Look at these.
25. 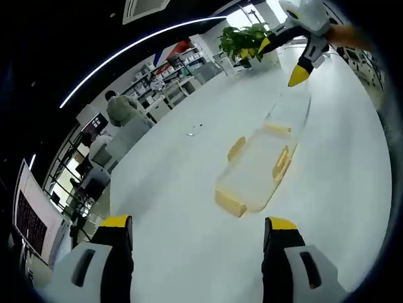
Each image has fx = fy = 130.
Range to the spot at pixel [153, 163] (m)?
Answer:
0.495
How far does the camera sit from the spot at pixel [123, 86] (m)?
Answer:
4.512
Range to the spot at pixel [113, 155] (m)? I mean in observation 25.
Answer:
1.056
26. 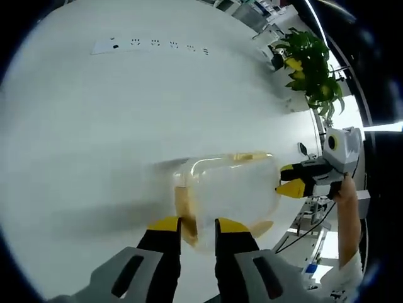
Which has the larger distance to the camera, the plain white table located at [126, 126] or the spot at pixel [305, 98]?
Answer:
spot at pixel [305, 98]
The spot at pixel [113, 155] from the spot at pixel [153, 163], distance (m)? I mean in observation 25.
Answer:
0.841
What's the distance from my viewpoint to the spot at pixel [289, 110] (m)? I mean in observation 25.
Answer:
0.277
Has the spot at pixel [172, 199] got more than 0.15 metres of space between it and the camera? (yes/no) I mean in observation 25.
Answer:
Yes
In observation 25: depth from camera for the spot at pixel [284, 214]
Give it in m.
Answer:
0.146
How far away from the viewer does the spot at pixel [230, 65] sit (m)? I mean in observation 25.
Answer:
0.813
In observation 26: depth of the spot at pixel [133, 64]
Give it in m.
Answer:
0.169
